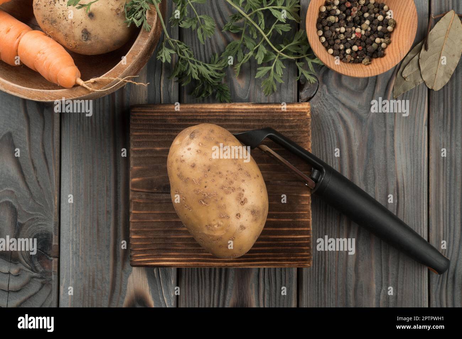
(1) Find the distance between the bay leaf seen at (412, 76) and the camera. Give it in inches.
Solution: Approximately 17.6 in.
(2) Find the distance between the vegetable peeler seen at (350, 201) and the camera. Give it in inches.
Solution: Approximately 16.8 in.
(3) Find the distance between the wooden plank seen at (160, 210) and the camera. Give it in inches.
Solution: Approximately 17.1 in.
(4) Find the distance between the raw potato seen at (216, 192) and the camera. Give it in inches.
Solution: Approximately 14.9 in.
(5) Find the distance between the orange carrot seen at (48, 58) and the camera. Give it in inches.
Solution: Approximately 15.5 in.
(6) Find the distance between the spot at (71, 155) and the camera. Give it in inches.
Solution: Approximately 17.9 in.
